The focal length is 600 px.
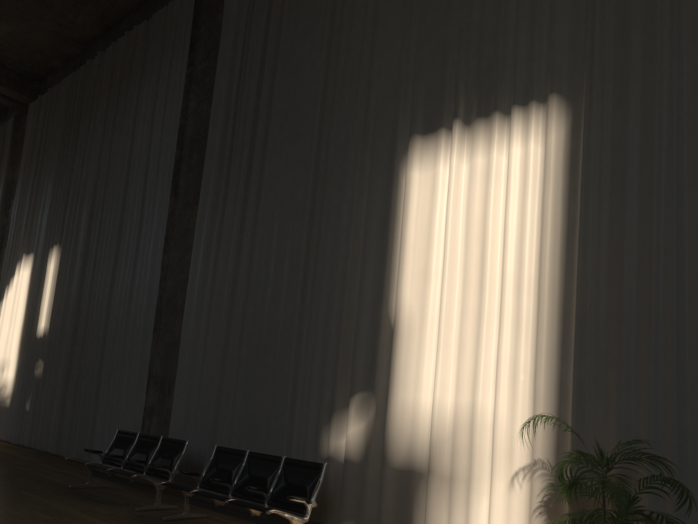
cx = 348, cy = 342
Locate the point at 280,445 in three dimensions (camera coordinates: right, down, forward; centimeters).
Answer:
(-85, 127, 745)

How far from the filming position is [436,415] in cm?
584

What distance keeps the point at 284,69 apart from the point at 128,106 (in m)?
4.68

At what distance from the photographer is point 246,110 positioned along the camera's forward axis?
8996 millimetres

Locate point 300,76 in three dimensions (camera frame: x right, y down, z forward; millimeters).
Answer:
(-668, -3654, 8206)

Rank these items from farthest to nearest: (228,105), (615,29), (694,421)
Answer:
(228,105)
(615,29)
(694,421)

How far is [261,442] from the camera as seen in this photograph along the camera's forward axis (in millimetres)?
7640

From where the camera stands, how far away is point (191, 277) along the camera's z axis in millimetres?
9263

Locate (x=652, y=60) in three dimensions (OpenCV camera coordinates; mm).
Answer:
(2550, -2371, 5029)

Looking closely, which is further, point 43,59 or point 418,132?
point 43,59

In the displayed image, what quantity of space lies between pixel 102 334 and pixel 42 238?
4.43 m

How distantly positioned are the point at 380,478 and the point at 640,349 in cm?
290

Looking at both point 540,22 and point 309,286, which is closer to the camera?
point 540,22

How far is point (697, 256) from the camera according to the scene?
4573mm

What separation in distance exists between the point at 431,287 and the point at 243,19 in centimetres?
605

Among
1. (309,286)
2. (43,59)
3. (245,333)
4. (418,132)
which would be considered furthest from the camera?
(43,59)

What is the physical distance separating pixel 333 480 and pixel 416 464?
1.16 meters

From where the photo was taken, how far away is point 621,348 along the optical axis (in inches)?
190

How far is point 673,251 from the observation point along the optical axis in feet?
15.3

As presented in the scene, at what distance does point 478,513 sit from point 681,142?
3.56 meters

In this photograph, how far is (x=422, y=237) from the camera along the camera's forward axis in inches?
252

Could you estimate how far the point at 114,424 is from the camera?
402 inches

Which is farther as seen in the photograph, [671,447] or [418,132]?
[418,132]
